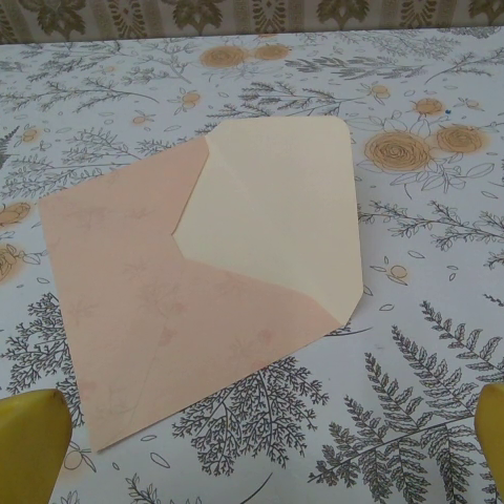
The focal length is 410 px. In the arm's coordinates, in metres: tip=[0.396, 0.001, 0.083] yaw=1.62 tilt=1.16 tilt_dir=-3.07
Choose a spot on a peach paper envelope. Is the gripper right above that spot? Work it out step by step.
Peach paper envelope: pixel (203, 285)
Where the gripper would land: (283, 478)
Gap right in the image ≈ -0.036 m
Gap up in the image ≈ 0.085 m
Image right, in the arm's axes = (cos(yaw), sin(yaw)) = (cos(1.62), sin(1.62)) = (-0.049, 0.999)
Image up, in the arm's axes = (-sin(yaw), cos(yaw)) = (-0.999, -0.049)
Move = gap right × image right + gap up × image up = -0.036 × (-0.049, 0.999) + 0.085 × (-0.999, -0.049) = (-0.083, -0.040) m
New position = tip + move = (0.396, 0.001) + (-0.083, -0.040) = (0.313, -0.039) m
Length of the move = √((-0.083)² + (-0.040)²) = 0.092 m
Lined up (within 0.02 m)? 0.092 ≥ 0.02, so no
